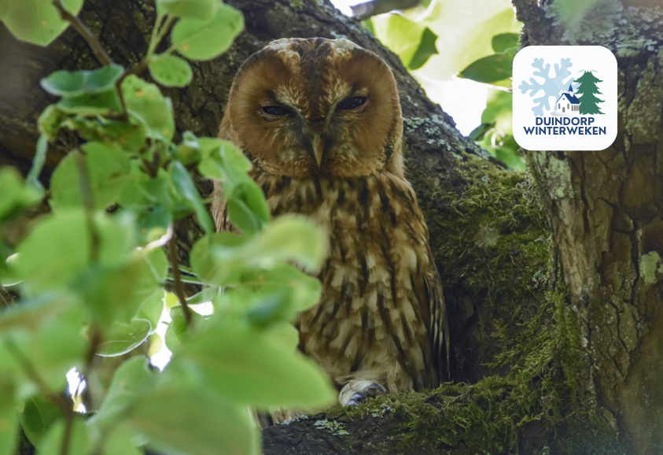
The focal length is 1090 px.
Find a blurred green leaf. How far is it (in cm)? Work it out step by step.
Pixel: (249, 368)
Opposite edges: (174, 353), (334, 391)
Apparent span = √((334 - 174)² + (391 - 353)²) = 164 px
Actual span ≈ 6.1 cm
Distance = focal length · actual span / apparent span = 1090 · 6.1 / 164 = 40.5 cm
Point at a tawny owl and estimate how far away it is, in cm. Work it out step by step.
Pixel: (358, 205)
Opposite edges: (289, 41), (405, 387)
Apparent span = √((405 - 289)² + (387 - 41)²) = 365 px
Actual span ≈ 28.8 cm
Distance = focal length · actual span / apparent span = 1090 · 28.8 / 365 = 86.0 cm
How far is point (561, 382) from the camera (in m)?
0.675
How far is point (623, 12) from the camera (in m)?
0.611
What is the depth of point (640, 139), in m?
0.605
